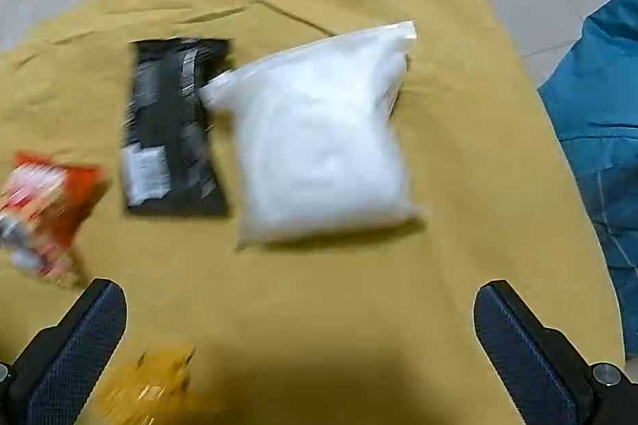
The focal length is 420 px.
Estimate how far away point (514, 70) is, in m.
0.25
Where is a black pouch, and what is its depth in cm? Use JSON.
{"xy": [166, 172], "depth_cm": 26.7}
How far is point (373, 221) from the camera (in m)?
0.22
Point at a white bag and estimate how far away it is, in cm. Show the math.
Position in the image: (318, 154)
Edges: (305, 46), (340, 231)
Size in the image = sqrt((340 - 305)^2 + (231 - 46)^2) = 188 px
Actual size ≈ 10.1 cm
Distance = focal length * actual size / size in the image = 420 * 10.1 / 188 = 22.6 cm
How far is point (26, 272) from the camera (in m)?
0.28
